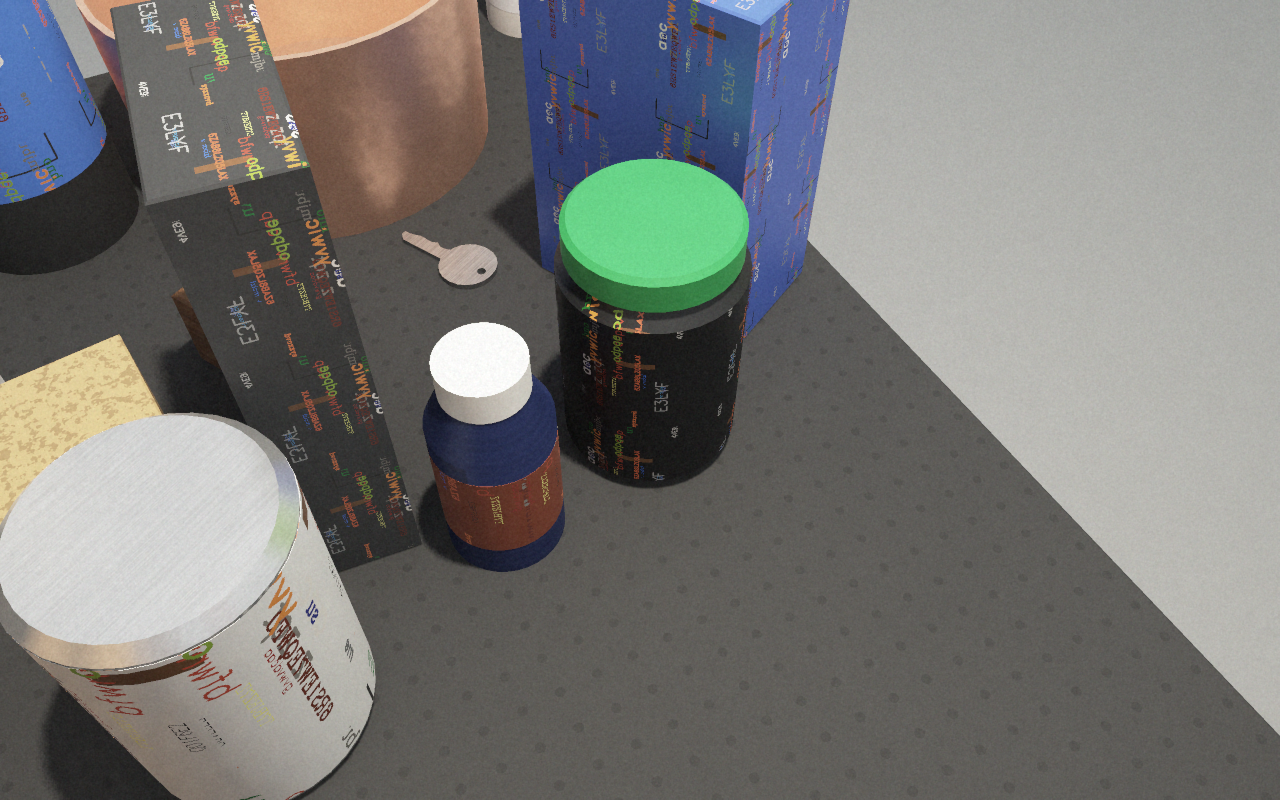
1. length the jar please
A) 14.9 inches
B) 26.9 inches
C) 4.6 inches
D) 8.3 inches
C
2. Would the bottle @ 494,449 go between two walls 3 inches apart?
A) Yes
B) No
A
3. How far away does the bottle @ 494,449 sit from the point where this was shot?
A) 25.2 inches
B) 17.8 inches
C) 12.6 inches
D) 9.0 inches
C
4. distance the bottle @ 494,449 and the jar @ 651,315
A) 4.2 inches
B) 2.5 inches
B
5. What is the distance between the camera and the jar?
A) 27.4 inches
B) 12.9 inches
B
